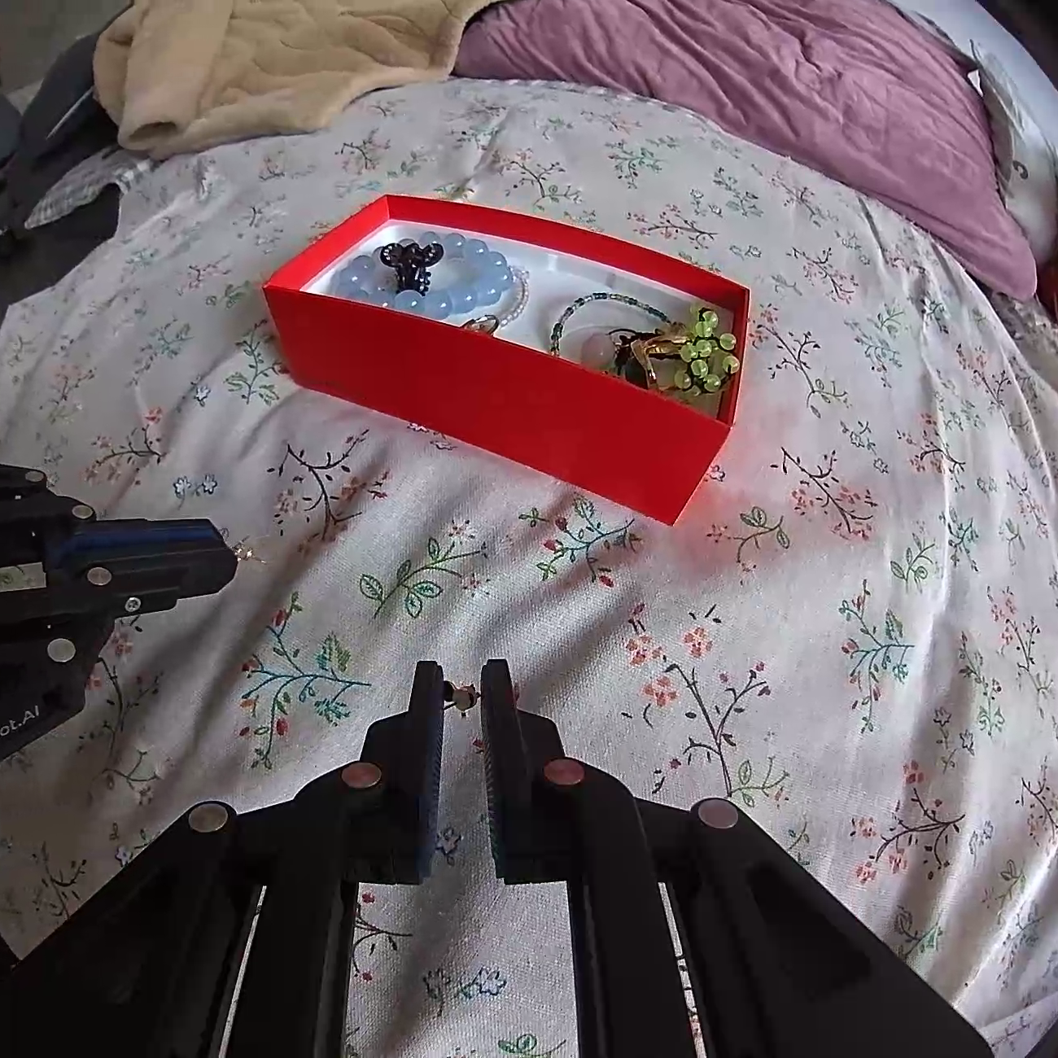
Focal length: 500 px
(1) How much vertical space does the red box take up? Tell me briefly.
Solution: As it sits, the red box is 47 mm tall.
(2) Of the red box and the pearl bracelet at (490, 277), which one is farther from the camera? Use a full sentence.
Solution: Measured from the camera, the farther of the pearl bracelet at (490, 277) and the red box is the pearl bracelet.
